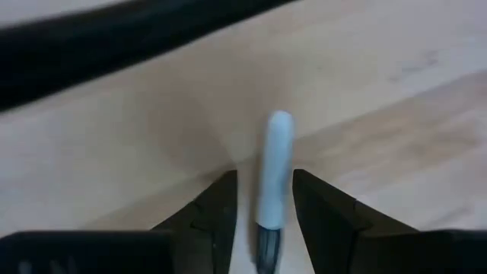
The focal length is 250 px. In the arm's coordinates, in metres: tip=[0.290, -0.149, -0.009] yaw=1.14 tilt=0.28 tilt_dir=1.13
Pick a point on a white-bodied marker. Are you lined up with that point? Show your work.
White-bodied marker: at (272, 171)
Spot straight below the gripper: (266, 180)
Gap right in the image ~ 0.002 m
Gap up in the image ~ 0.004 m
Image right, in the arm's axes = (cos(yaw), sin(yaw)) = (cos(1.14), sin(1.14)) = (0.418, 0.909)
Image up, in the arm's axes = (-sin(yaw), cos(yaw)) = (-0.909, 0.418)
Move = gap right * image right + gap up * image up = 0.002 * (0.418, 0.909) + 0.004 * (-0.909, 0.418) = (-0.003, 0.003) m
Target = tip + move = (0.290, -0.149) + (-0.003, 0.003) = (0.287, -0.146) m
Length of the move = sqrt((-0.003)**2 + 0.003**2) = 0.004 m
Lined up (within 0.02 m)? 0.004 < 0.02, so yes
